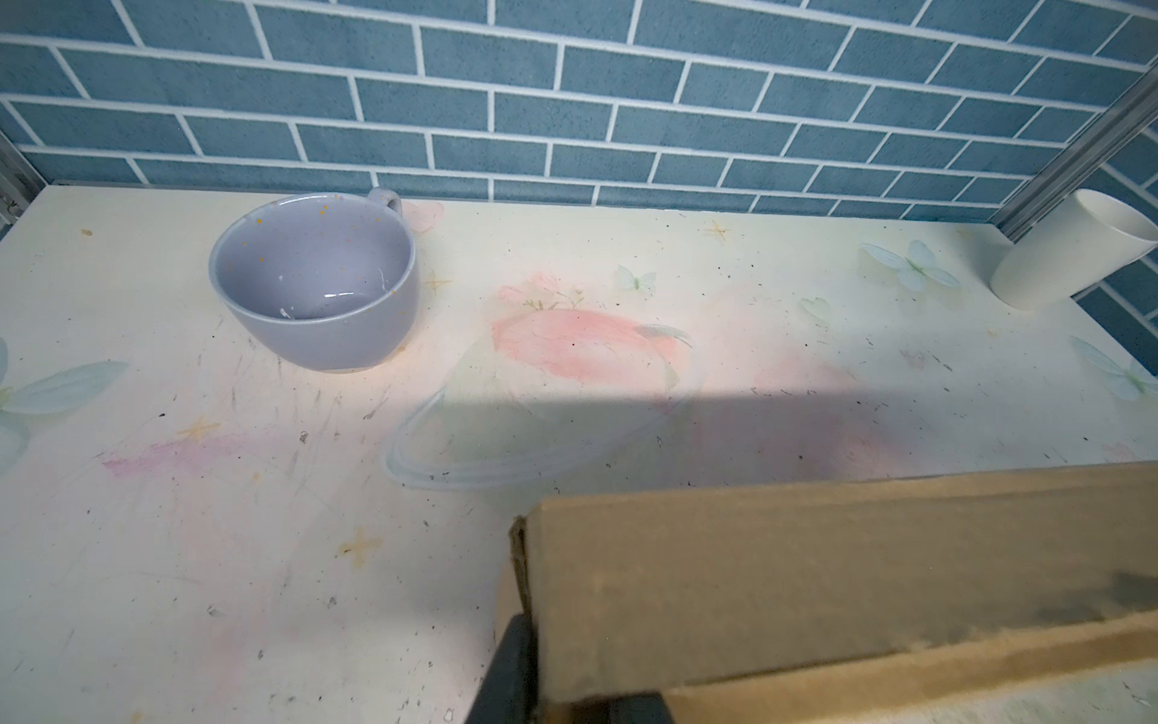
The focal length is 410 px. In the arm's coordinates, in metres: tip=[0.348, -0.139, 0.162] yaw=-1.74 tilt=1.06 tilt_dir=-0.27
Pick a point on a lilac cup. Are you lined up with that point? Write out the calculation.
Lilac cup: pixel (318, 281)
Where the gripper would land if lowered straight down: (515, 650)
Error right in the picture ≈ -0.178 m
Error up in the picture ≈ 0.240 m
Picture right, in the arm's axes = (cos(yaw), sin(yaw)) = (cos(-1.74), sin(-1.74)) = (-0.168, -0.986)
Picture up, in the arm's axes = (-sin(yaw), cos(yaw)) = (0.986, -0.168)
Move = error right × picture right + error up × picture up = -0.178 × (-0.168, -0.986) + 0.240 × (0.986, -0.168) = (0.267, 0.135) m
New position = tip + move = (0.348, -0.139) + (0.267, 0.135) = (0.615, -0.004) m
Length of the move = √(0.267² + 0.135²) = 0.299 m
Lined up (within 0.02 m)? 0.299 ≥ 0.02, so no
